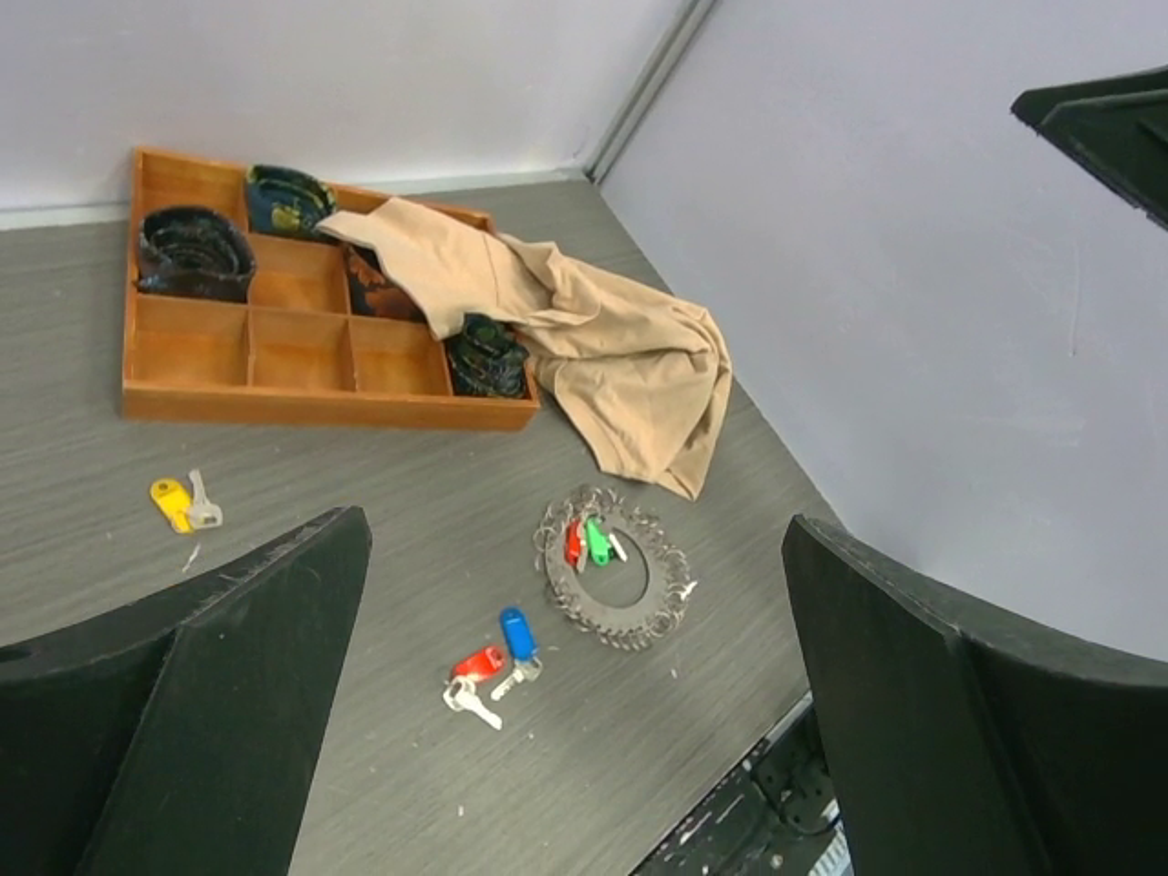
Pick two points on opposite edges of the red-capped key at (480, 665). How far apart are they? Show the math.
Real span ≈ 3.9 cm
Endpoints: (460, 676), (502, 655)
Span in pixels = √((502 − 460)² + (676 − 655)²) = 47 px
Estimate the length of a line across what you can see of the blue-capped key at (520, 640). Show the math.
Real span ≈ 4.8 cm
Endpoints: (509, 607), (527, 660)
Span in pixels = √((527 − 509)² + (660 − 607)²) = 56 px
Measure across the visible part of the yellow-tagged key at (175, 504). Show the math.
Real span ≈ 4.3 cm
Endpoints: (159, 481), (191, 525)
Span in pixels = √((191 − 159)² + (525 − 481)²) = 54 px
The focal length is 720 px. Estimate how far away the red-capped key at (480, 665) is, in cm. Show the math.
Distance from the camera = focal length × real span / span in pixels = 720 × 3.9 / 47 = 59.7 cm
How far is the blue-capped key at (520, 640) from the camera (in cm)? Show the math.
Distance from the camera = focal length × real span / span in pixels = 720 × 4.8 / 56 = 61.7 cm
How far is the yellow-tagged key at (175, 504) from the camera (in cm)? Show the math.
Distance from the camera = focal length × real span / span in pixels = 720 × 4.3 / 54 = 57.3 cm
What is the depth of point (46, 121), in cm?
56.8
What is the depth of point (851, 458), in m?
0.932
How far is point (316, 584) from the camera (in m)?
0.119
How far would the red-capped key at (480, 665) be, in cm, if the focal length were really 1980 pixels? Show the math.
Distance from the camera = focal length × real span / span in pixels = 1980 × 3.9 / 47 = 164.3 cm
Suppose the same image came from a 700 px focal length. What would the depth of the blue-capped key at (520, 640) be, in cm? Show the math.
Distance from the camera = focal length × real span / span in pixels = 700 × 4.8 / 56 = 60.0 cm
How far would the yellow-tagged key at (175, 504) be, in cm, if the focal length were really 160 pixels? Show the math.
Distance from the camera = focal length × real span / span in pixels = 160 × 4.3 / 54 = 12.7 cm
